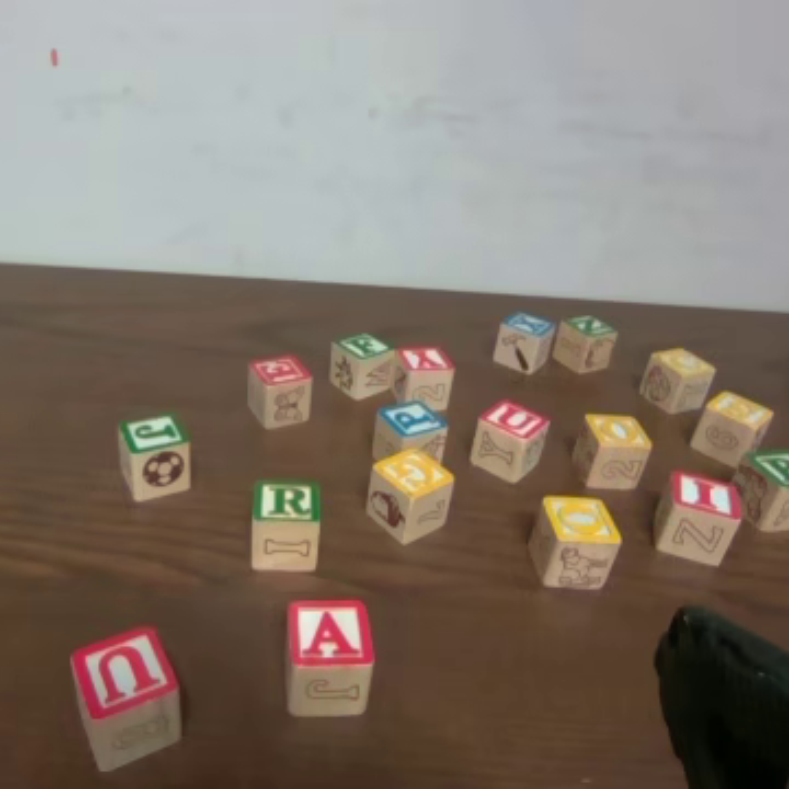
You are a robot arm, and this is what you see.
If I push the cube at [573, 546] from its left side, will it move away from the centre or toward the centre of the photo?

Away from the centre

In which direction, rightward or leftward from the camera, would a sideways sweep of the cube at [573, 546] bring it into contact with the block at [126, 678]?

Leftward

